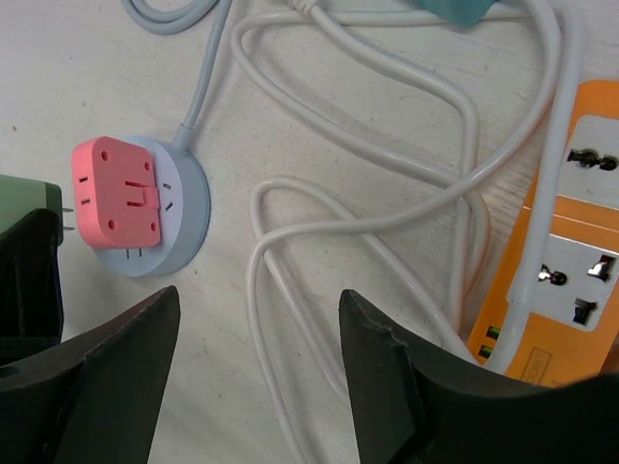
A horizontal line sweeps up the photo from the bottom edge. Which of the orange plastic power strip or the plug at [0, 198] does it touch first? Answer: the orange plastic power strip
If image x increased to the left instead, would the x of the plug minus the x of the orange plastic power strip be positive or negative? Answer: positive
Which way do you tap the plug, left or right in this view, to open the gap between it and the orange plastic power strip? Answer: left
